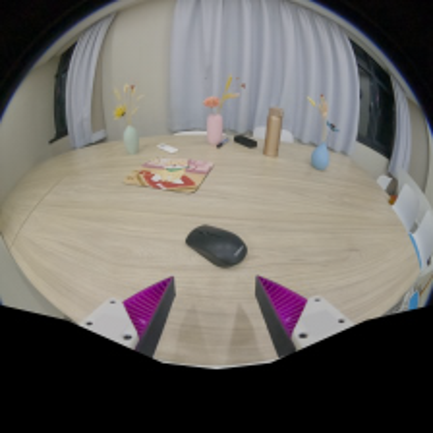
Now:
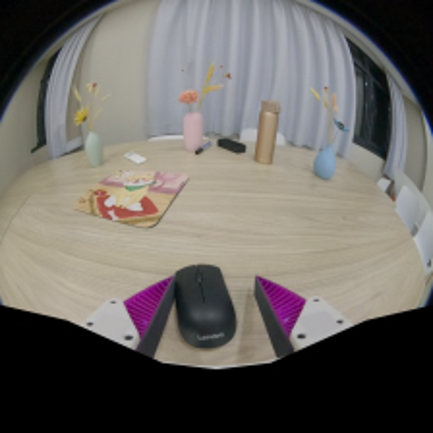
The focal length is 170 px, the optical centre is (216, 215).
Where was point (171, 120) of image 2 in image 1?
[191, 117]
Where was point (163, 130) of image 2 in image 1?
[184, 126]
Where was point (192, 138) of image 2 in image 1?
[214, 134]
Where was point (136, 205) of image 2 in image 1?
[178, 180]
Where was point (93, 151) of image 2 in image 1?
[131, 141]
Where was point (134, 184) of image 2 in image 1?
[173, 167]
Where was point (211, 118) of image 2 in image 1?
[227, 117]
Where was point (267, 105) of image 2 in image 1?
[273, 110]
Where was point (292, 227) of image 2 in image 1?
[287, 197]
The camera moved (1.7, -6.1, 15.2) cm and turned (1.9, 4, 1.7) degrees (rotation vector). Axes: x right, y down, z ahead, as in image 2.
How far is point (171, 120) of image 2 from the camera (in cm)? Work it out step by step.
Match in image 1: (191, 117)
Lens distortion: too large to triangulate
Estimated depth ≈ 103.3 cm
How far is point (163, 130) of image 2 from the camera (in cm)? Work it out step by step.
Match in image 1: (184, 126)
Lens distortion: too large to triangulate
Estimated depth ≈ 106.2 cm
